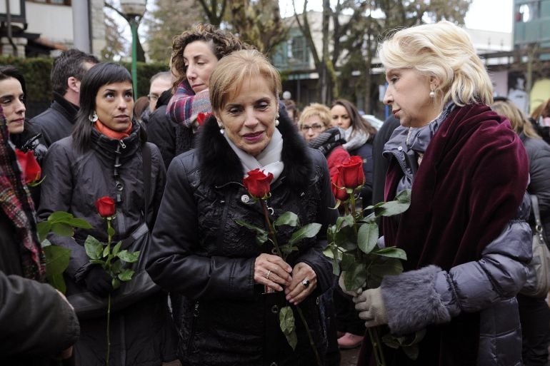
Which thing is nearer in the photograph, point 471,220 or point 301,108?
point 471,220

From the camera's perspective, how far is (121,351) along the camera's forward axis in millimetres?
3180

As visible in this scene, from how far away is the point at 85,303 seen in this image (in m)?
3.03

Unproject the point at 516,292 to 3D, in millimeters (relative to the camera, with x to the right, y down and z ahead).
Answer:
(876, 396, 2168)

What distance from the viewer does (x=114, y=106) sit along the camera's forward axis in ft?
11.3

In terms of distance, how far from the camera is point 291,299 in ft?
8.02

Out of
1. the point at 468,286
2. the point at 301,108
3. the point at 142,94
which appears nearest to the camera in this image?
the point at 468,286

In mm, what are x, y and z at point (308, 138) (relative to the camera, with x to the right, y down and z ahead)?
(366, -496, 6598)

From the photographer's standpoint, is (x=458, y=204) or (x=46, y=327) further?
(x=458, y=204)

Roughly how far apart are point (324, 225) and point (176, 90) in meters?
1.52

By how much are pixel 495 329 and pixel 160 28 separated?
36.3m

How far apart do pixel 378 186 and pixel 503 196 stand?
2212mm

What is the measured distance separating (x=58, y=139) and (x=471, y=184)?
3.05 meters

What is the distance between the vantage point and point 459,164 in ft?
7.14

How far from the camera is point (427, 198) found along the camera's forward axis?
2.24m

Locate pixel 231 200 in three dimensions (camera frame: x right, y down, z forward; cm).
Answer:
(-18, 7, 248)

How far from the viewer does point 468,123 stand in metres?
2.21

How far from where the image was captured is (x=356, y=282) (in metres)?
2.18

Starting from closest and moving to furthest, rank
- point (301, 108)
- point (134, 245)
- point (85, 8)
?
1. point (134, 245)
2. point (85, 8)
3. point (301, 108)

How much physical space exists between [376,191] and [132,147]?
1828 millimetres

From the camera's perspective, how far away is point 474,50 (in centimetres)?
238

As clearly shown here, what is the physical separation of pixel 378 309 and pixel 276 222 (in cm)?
50

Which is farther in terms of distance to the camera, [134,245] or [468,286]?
[134,245]
